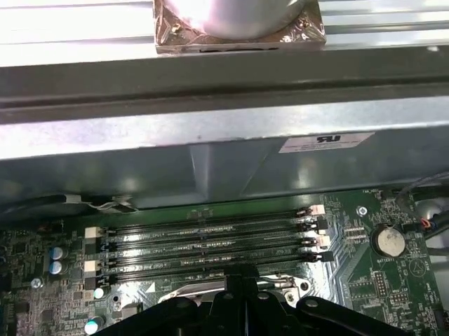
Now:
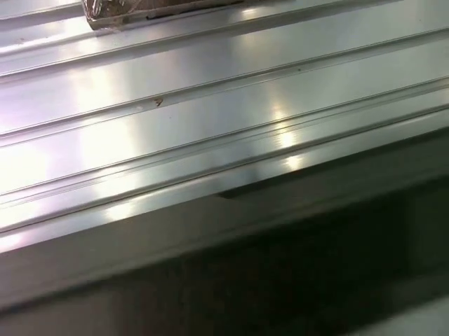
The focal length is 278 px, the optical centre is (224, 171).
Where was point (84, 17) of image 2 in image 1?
[153, 44]
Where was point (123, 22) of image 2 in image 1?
[181, 51]
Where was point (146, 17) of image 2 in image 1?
[199, 50]
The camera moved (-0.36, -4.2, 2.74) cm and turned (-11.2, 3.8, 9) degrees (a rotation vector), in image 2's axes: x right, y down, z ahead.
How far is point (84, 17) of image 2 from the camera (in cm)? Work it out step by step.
In image 1: (153, 44)
Lens distortion: small
Without the rotation = (153, 44) rotated by (11.2, -3.8, -9) degrees = (97, -16)
Parallax in y = -16 − 17 = -33 px
Pixels from centre = -16 − 171 = -187 px
Depth = (focal length × move down − pixels from centre × move ahead) ÷ parallax = (278 × (-4.2) − (-187) × 2.74) ÷ (-33) = (-1167.6 − (-512.38)) ÷ (-33) = -655.22 ÷ (-33) = 19.9 cm
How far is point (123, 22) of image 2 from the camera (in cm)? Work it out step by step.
In image 1: (181, 51)
Lens distortion: small
Without the rotation = (181, 51) rotated by (11.2, -3.8, -9) degrees = (131, -12)
Parallax in y = -12 − 22 = -34 px
Pixels from centre = -12 − 171 = -183 px
Depth = (focal length × move down − pixels from centre × move ahead) ÷ parallax = (278 × (-4.2) − (-183) × 2.74) ÷ (-34) = (-1167.6 − (-501.42)) ÷ (-34) = -666.18 ÷ (-34) = 19.6 cm
